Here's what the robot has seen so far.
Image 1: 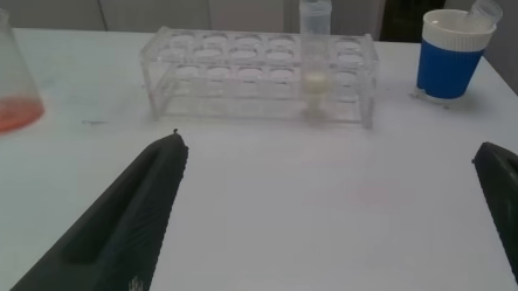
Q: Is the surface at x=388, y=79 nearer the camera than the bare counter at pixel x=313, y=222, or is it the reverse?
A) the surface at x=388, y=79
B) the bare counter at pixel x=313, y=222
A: B
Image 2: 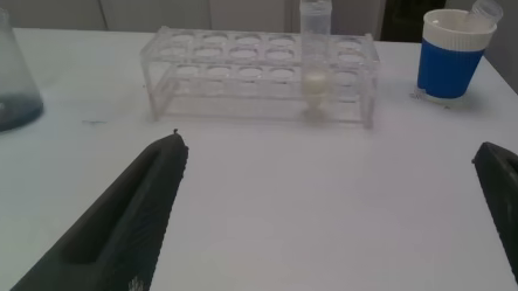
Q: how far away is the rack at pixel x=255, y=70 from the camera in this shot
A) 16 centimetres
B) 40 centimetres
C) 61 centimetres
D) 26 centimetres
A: B
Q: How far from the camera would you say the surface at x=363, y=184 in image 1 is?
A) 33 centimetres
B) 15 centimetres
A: A
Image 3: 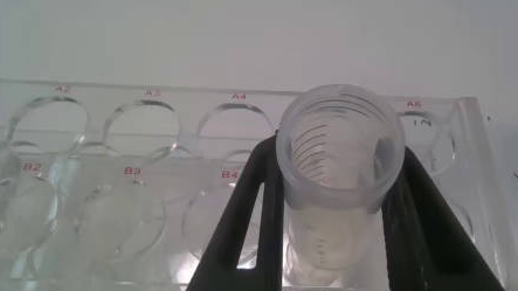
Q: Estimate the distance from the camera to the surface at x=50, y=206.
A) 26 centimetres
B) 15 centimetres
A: B
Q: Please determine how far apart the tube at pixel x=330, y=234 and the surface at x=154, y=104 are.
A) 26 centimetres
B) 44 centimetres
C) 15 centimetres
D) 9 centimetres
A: D
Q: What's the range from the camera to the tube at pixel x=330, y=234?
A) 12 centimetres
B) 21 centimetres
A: A
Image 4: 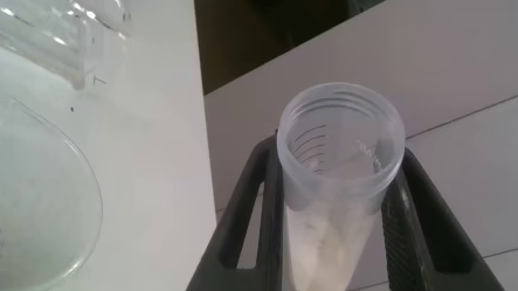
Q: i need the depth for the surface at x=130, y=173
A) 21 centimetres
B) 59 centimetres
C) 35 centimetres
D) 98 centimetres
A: C
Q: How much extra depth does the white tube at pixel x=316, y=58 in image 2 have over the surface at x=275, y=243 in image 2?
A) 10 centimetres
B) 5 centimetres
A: A
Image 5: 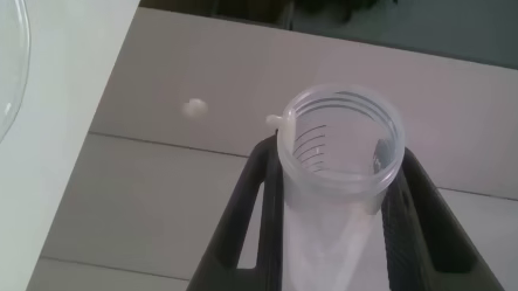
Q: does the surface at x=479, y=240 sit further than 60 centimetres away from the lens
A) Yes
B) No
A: A
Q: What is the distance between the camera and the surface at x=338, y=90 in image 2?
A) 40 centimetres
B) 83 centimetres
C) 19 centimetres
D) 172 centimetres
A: A
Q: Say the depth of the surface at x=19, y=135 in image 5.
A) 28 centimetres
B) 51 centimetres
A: A
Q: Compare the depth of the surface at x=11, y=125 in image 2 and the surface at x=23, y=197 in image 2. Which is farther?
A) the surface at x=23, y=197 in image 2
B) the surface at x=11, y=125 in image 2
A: B
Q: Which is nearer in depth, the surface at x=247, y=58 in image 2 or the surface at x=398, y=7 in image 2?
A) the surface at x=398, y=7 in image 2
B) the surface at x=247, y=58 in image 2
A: B
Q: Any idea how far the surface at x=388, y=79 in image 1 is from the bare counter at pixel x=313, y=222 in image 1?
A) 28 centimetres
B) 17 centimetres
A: A
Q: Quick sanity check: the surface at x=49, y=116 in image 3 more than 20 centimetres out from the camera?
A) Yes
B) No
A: B
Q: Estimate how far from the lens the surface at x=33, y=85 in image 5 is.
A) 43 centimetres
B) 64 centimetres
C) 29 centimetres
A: C
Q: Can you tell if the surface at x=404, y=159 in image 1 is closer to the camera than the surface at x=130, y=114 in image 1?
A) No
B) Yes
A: B
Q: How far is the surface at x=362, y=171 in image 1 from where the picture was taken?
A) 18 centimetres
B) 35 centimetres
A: B
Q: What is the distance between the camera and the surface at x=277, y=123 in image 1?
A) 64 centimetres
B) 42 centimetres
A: B
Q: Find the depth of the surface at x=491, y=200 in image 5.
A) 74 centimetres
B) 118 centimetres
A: B
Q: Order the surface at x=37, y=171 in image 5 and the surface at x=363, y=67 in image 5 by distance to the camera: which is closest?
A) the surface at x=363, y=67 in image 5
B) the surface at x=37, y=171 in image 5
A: B
